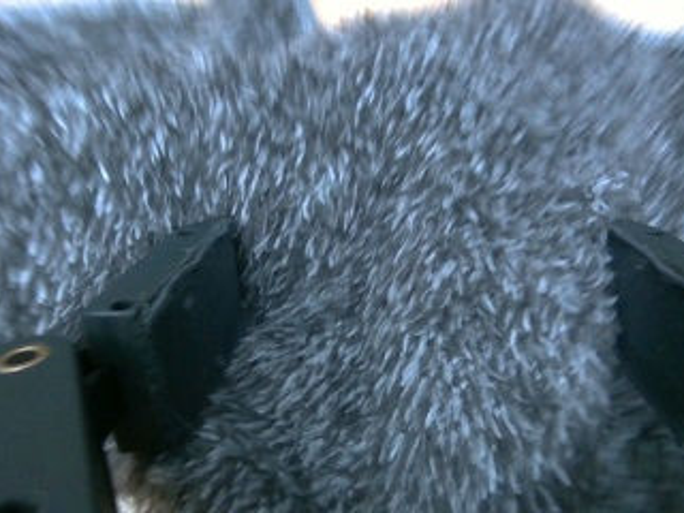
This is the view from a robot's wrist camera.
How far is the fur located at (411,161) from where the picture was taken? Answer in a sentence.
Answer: The camera's distance to the fur located at (411,161) comes out to 0.104 m.
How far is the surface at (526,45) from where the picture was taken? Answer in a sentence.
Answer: The camera's distance to the surface at (526,45) comes out to 0.119 m.
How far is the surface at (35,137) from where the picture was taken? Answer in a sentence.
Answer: The camera's distance to the surface at (35,137) comes out to 0.109 m.
